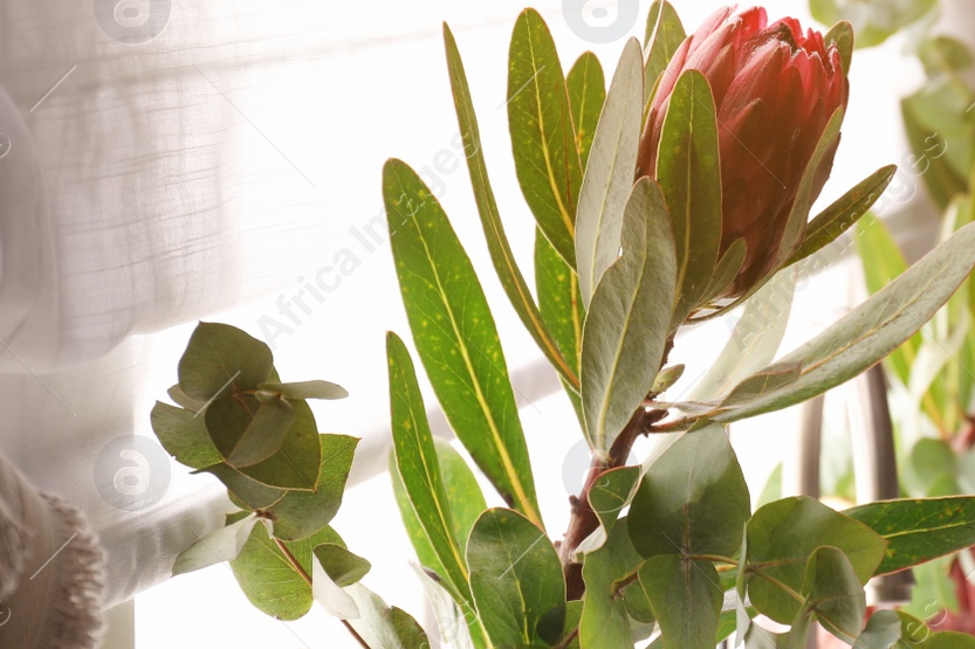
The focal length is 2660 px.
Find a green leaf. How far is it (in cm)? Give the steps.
Location: (458, 336)
Opposite edges: (395, 159), (536, 523)
Apparent size = √((536 − 395)² + (523 − 159)²) = 390 px
True size ≈ 15.9 cm
Distance from the camera = focal length × true size / apparent size = 2660 × 15.9 / 390 = 108.4 cm
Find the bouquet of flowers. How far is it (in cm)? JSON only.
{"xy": [602, 322], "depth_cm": 99.7}
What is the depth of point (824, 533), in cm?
103.2
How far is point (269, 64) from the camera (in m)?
1.185
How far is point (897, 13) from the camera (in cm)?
156.3
